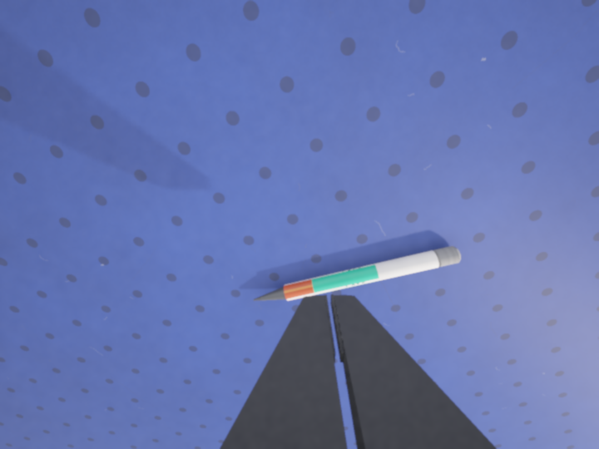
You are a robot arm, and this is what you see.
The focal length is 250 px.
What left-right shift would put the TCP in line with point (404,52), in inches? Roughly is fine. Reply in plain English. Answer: To line the gripper up with point (404,52), it needs to move 1 in to the right.
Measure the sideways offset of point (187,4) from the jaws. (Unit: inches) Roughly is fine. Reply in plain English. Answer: Seen from the wrist camera, point (187,4) is offset from the fingertips by 2 in to the left.
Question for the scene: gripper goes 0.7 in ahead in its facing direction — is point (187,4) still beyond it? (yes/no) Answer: yes
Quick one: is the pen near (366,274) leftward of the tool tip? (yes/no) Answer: no
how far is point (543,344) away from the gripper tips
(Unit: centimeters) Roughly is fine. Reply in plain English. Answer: The distance from the fingertips to point (543,344) is 14 cm.
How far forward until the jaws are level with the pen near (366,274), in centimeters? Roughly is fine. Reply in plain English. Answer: To be level with the pen near (366,274), the gripper must still advance 2 cm.
